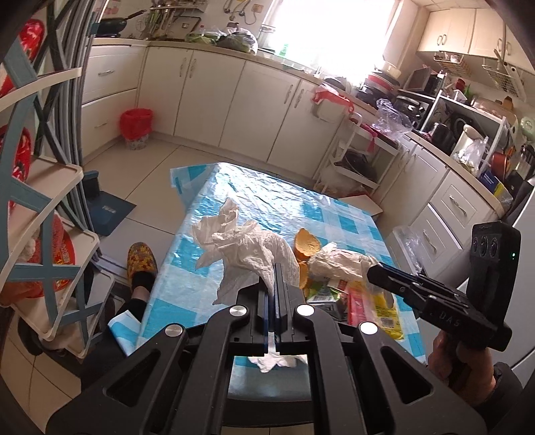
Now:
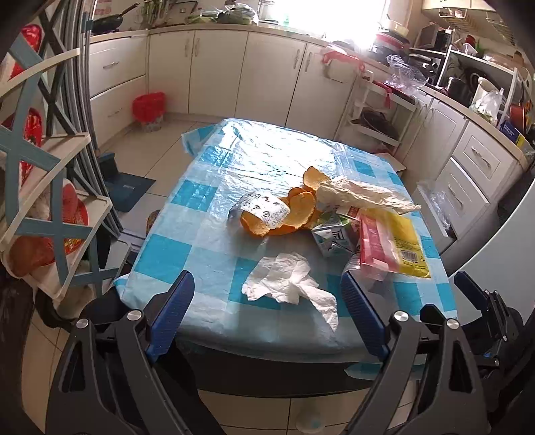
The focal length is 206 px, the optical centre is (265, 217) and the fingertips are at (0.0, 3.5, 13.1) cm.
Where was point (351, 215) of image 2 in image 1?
[340, 288]
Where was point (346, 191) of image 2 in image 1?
[338, 267]
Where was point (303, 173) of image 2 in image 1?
[294, 235]
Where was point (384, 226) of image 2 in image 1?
[367, 296]
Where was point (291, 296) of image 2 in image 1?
[290, 361]
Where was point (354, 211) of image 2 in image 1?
[343, 284]
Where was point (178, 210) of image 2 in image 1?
[179, 273]
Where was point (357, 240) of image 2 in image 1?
[344, 310]
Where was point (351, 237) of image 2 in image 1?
[340, 309]
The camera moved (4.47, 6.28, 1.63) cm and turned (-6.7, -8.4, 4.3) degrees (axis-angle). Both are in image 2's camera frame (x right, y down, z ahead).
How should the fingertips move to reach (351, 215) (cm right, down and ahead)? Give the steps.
Same point in image 1: (340, 288)
Lens distortion: too large to triangulate
Depth ≈ 24.2 cm
Right of the camera ≈ 10.7 cm
Down from the camera ≈ -0.3 cm
Offset = (right, down, depth) − fingertips = (10.7, -0.3, 24.2) − (0.0, 3.5, 13.1) = (10.7, -3.8, 11.1) cm
If I closed now, would that point be between the fingertips? no
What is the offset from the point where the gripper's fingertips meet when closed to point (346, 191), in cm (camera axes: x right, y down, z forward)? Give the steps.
Same point in image 1: (338, 267)
Lens distortion: too large to triangulate
Depth ≈ 25.0 cm
Right of the camera ≈ 10.4 cm
Down from the camera ≈ -3.3 cm
Offset = (right, down, depth) − fingertips = (10.4, -3.3, 25.0) − (0.0, 3.5, 13.1) = (10.4, -6.8, 11.9) cm
If I closed now, would that point be between the fingertips? no
